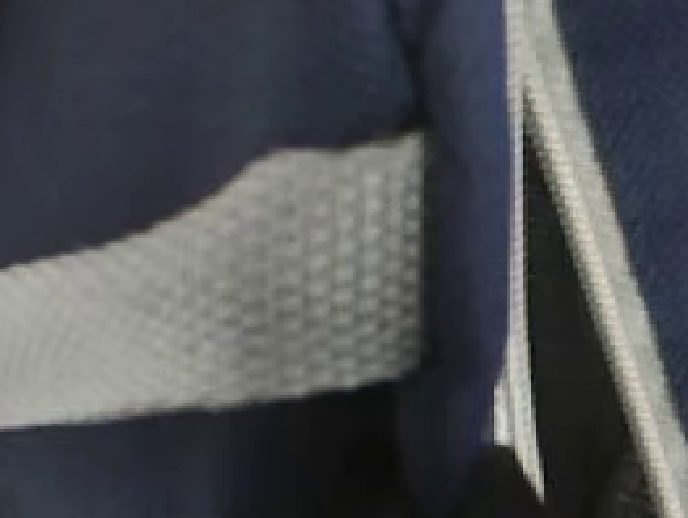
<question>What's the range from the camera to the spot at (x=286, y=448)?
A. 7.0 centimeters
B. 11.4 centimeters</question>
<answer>B</answer>
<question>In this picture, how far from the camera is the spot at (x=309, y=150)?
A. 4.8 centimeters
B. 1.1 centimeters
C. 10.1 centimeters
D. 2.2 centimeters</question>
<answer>C</answer>
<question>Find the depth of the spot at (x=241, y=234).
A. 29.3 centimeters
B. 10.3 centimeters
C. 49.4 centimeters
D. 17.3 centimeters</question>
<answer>B</answer>
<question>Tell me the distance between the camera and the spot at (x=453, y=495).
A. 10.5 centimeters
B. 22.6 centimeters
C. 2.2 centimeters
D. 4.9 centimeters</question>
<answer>A</answer>
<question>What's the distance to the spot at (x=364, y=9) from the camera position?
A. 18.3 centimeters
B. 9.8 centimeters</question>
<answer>B</answer>
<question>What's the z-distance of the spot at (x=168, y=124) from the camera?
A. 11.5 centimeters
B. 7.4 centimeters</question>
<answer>A</answer>
